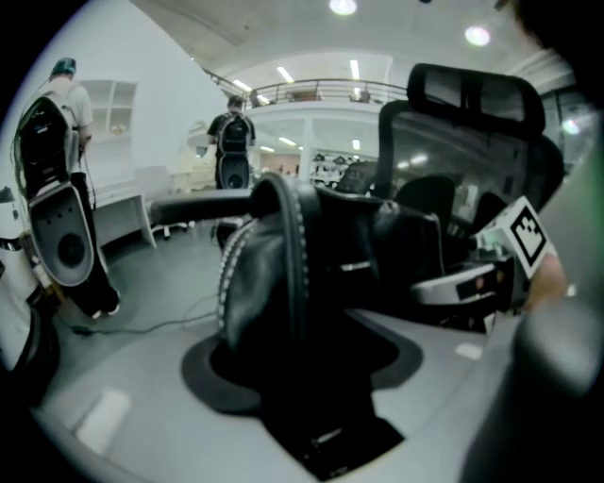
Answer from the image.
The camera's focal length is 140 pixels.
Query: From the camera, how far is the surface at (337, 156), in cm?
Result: Around 339.5 centimetres.
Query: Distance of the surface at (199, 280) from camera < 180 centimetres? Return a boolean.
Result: True
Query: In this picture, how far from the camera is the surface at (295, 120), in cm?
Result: Around 323.2 centimetres.
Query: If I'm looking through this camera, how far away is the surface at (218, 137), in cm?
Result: Around 114.5 centimetres.
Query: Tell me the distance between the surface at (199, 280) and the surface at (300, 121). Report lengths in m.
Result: Around 4.367 metres.
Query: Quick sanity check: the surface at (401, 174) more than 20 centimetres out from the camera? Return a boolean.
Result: True
